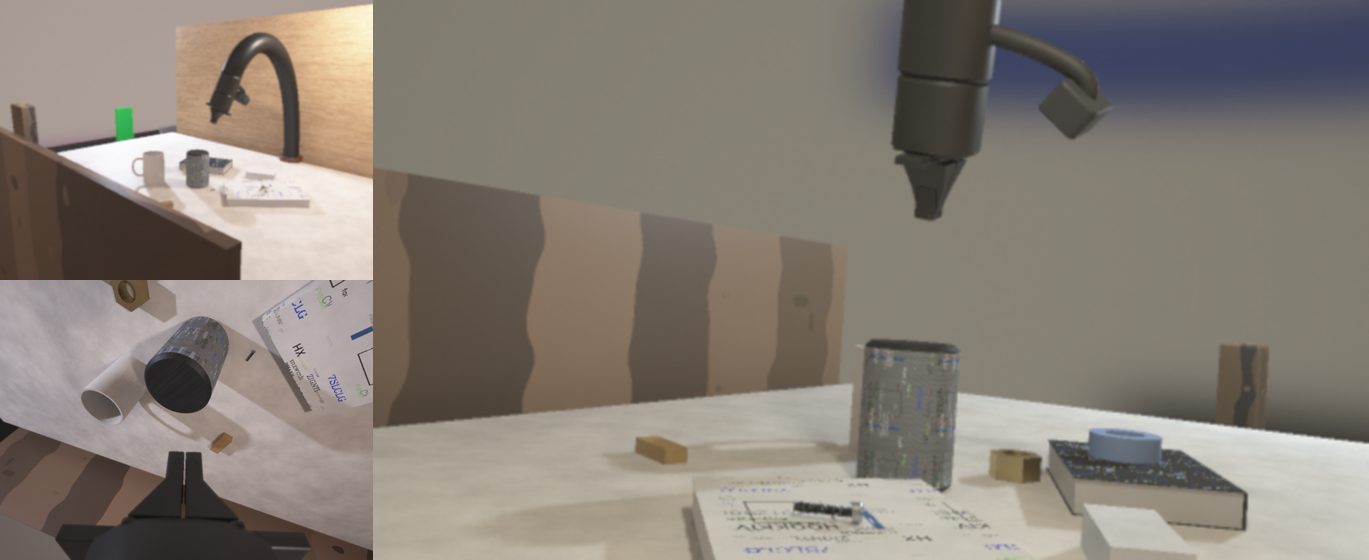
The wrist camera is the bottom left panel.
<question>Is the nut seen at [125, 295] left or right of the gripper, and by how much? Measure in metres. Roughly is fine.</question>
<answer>Left by 0.08 metres.</answer>
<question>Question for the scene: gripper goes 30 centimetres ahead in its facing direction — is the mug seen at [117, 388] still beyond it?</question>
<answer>Nope.</answer>
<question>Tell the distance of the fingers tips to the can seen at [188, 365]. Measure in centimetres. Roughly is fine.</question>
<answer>Roughly 10 centimetres.</answer>
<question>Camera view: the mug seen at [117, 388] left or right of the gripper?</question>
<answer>Left.</answer>
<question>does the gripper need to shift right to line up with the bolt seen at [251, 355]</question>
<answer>Yep.</answer>
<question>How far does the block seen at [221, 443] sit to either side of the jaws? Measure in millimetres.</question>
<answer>Right by 67 millimetres.</answer>
